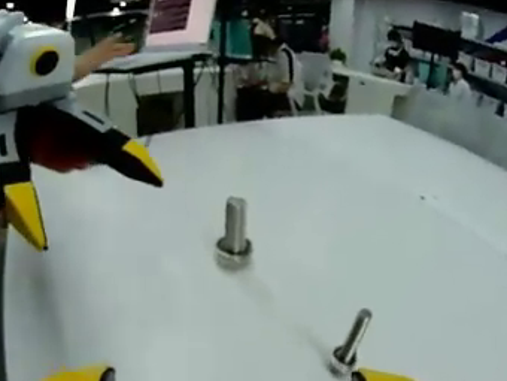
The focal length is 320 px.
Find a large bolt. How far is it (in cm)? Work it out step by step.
Pixel: (233, 250)
Edges: (234, 197), (234, 268)
Span in the image = 268 − 197 = 71 px
True span ≈ 6.6 cm
Depth = focal length × true span / span in the image = 320 × 6.6 / 71 = 29.7 cm
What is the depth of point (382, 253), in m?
0.323
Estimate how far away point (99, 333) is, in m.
0.232
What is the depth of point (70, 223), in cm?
36.8
